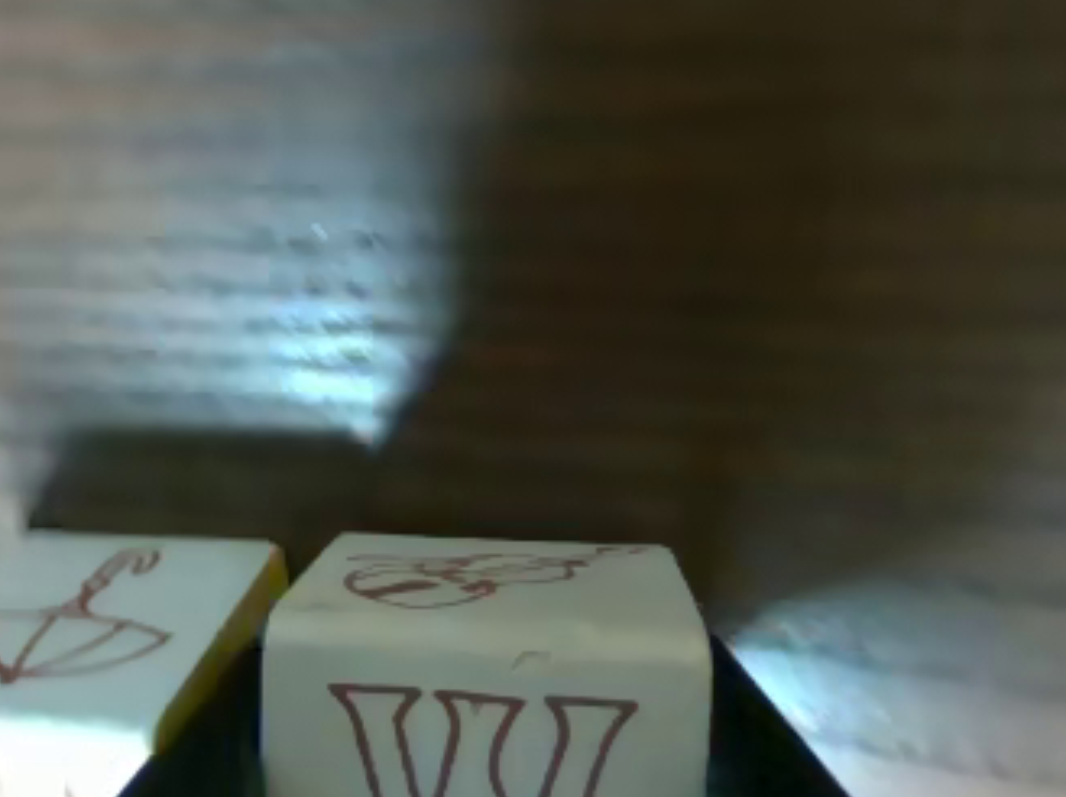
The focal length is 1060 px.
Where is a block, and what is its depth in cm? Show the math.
Pixel: (487, 678)
Opposite edges: (264, 735), (707, 735)
Size in pixels = 707 - 264 = 443 px
True size: about 3.3 cm
Distance = focal length * true size / size in pixels = 1060 * 3.3 / 443 = 7.9 cm
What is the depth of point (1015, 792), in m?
0.100
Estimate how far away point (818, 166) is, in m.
0.085
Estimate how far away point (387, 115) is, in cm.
9.0
